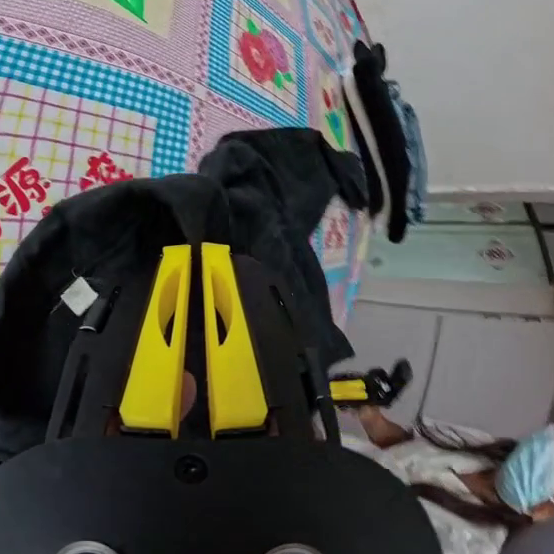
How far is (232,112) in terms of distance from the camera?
0.278m

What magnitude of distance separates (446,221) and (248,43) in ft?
9.304

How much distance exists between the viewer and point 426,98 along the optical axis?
3.157 feet

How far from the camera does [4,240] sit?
11.1cm

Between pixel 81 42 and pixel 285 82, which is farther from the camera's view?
pixel 285 82

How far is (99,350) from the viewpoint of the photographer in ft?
0.220

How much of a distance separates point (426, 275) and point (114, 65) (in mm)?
2544

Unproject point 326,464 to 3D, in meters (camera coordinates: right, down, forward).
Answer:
(0.013, 0.040, 0.054)

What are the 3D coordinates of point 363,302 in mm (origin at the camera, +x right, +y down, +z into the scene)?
(718, 212, 2315)

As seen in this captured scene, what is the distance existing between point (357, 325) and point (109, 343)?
2295mm

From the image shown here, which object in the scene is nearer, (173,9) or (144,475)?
(144,475)

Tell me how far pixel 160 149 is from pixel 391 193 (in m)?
0.708

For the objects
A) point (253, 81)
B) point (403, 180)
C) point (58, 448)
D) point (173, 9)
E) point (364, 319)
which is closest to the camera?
point (58, 448)

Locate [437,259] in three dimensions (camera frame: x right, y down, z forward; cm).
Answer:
(142.4, -12.5, 232.4)

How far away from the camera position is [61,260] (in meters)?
0.144

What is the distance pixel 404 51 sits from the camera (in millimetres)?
842

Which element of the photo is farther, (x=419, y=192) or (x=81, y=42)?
(x=419, y=192)

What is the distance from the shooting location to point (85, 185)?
6.01 inches

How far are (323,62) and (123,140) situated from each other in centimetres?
54.1

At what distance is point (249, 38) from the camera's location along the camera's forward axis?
0.297 meters

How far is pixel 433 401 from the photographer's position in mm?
1714

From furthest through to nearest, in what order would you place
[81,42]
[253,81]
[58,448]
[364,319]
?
[364,319] > [253,81] > [81,42] > [58,448]

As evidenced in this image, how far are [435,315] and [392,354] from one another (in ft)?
1.421
